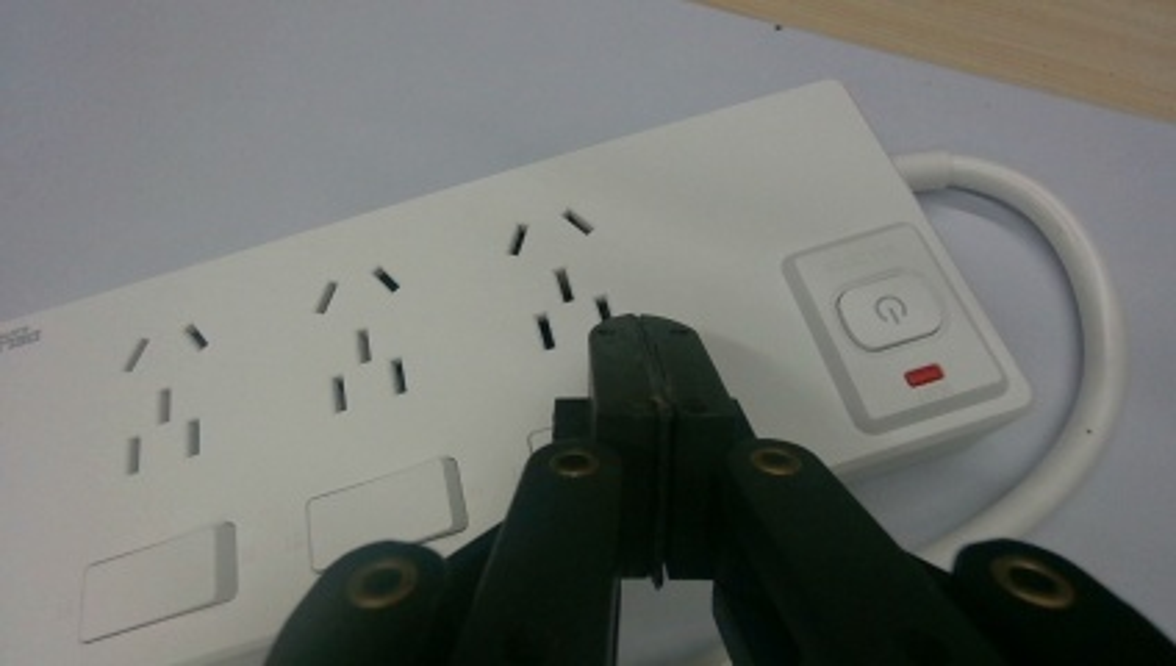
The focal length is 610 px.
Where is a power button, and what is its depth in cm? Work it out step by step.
Position in the image: (891, 314)
Endpoints: (843, 326), (936, 297)
Span in pixels = sqrt((936 - 843)**2 + (326 - 297)**2) = 97 px
Physical span ~ 1.9 cm
Depth = focal length * physical span / span in pixels = 610 * 1.9 / 97 = 11.9 cm
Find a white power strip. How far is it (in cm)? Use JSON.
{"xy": [278, 409], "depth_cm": 12.3}
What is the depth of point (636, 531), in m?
0.079
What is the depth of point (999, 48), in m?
0.198
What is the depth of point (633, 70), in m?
0.183
